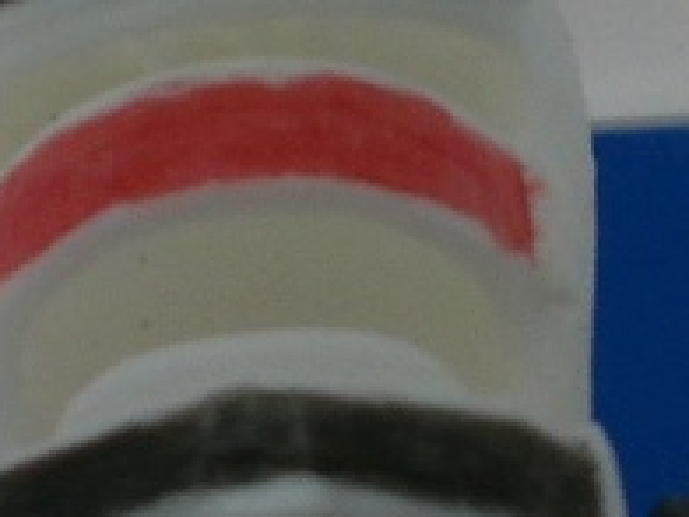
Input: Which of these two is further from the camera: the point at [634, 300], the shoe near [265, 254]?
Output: the point at [634, 300]
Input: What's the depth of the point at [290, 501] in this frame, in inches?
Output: 3.5in
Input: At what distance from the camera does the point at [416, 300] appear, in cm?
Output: 10.2cm
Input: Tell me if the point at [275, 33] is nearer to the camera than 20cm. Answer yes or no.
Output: yes
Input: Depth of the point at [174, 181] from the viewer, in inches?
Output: 3.9in
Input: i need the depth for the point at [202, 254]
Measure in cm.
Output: 9.8cm
